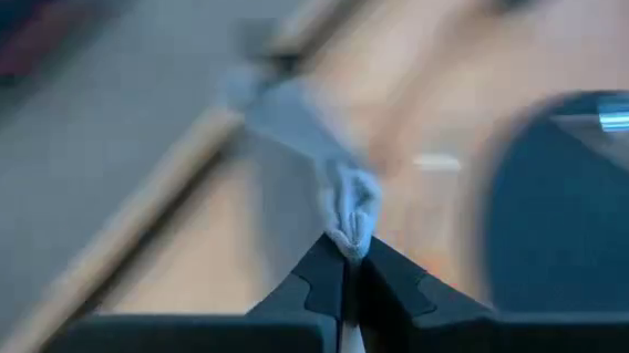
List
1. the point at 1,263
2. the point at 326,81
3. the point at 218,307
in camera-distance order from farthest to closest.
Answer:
the point at 1,263
the point at 326,81
the point at 218,307

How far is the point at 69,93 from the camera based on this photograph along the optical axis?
1116 millimetres

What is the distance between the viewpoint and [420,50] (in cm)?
42.4

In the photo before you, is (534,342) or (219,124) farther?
(219,124)

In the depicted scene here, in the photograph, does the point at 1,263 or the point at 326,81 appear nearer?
the point at 326,81

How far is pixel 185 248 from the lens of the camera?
12.80 inches

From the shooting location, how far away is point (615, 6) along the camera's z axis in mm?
490

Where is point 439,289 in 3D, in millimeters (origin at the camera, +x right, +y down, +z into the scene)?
(24, 21, 67)

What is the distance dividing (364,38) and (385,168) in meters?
0.159

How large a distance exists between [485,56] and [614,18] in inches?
8.52

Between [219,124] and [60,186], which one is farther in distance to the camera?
[60,186]

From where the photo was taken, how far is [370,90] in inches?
15.71

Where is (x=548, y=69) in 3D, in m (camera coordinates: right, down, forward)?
(0.293, -0.134, 0.445)

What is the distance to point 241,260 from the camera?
1.080ft

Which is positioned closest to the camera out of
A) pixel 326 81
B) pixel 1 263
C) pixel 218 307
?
pixel 218 307

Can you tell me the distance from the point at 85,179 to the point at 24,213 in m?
0.180

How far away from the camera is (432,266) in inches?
13.81

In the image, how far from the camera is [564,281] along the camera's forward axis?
369mm

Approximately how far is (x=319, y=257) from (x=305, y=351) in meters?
0.047

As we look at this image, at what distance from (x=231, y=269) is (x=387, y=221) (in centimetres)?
15.7

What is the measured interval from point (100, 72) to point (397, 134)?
1.117 m

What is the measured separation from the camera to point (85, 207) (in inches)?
41.04

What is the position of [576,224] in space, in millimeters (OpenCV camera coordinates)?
(290, 53, 389)
